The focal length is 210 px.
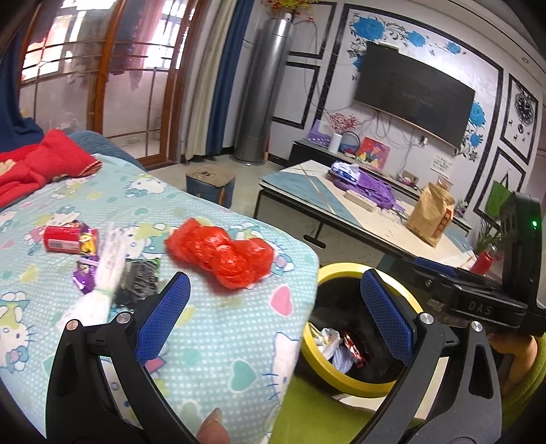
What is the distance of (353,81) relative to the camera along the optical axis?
1.788m

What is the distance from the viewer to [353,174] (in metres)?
1.049

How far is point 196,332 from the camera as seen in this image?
0.164 m

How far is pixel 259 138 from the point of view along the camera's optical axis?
89.81 inches

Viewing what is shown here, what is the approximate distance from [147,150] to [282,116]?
157.2cm

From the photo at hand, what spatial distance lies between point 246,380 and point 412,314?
144mm

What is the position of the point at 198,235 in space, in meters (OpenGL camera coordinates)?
(-0.084, -0.020, -0.225)

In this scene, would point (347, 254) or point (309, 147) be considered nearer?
point (347, 254)

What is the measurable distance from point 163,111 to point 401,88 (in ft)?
7.766

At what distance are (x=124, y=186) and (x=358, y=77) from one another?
2.340 metres

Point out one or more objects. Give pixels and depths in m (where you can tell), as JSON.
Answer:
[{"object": "yellow-rimmed bin", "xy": [317, 356], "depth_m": 0.222}, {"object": "white glove", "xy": [106, 273], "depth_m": 0.155}, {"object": "red plastic bag", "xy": [222, 252], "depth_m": 0.214}, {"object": "red can", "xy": [63, 239]}, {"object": "cartoon-cat bedspread", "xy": [218, 334], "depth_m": 0.169}]

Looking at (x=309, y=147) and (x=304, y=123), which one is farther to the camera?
(x=304, y=123)

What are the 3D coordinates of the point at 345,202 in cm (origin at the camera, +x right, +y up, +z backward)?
(33.4, 7.2, -92.6)

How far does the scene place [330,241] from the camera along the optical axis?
2.746ft

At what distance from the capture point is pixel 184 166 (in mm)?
1953

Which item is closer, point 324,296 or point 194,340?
point 194,340

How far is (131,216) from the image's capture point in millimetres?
285

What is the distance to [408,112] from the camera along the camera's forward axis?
1.568 m
